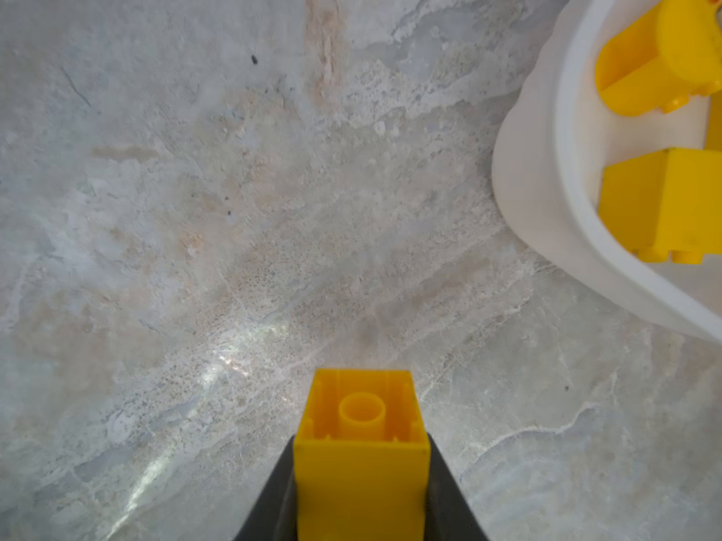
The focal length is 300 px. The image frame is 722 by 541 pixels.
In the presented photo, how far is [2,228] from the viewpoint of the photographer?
14.0 cm

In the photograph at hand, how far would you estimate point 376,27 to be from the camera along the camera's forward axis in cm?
14.6

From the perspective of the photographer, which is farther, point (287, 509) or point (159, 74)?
point (159, 74)

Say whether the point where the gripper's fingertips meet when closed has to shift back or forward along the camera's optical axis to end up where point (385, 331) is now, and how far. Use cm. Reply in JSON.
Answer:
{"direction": "forward", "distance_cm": 6.2}

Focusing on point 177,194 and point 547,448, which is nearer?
point 177,194

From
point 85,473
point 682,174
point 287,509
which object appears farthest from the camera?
point 85,473

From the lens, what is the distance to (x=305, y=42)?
145 millimetres

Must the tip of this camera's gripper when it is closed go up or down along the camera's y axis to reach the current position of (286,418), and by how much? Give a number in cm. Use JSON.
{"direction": "down", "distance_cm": 1.8}

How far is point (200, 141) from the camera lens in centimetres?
14.4

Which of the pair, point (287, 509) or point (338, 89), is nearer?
point (287, 509)

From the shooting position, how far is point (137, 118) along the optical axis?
14.1 cm

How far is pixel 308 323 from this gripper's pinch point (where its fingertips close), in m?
0.070

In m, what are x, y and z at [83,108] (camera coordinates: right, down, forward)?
(-0.128, -0.070, 0.140)

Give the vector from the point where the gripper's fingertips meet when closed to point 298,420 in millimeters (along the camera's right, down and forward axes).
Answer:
(-31, 20, 62)

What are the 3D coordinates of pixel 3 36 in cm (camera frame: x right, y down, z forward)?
(-15.9, -9.8, 13.6)

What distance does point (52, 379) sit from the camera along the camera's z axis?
14.5 cm

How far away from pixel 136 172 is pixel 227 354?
9.1 centimetres

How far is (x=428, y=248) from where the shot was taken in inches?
6.07

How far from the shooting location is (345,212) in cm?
15.0

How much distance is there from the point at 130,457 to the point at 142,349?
0.053m

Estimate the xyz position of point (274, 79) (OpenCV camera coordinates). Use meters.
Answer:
(-0.041, -0.084, 0.145)

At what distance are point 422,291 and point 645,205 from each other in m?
0.101

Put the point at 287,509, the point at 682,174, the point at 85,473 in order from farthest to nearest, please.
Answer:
the point at 85,473 > the point at 682,174 > the point at 287,509

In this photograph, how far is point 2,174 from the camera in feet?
0.455

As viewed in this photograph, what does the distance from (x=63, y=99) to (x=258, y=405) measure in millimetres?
162

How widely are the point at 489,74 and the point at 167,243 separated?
0.174m

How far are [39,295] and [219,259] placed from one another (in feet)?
0.282
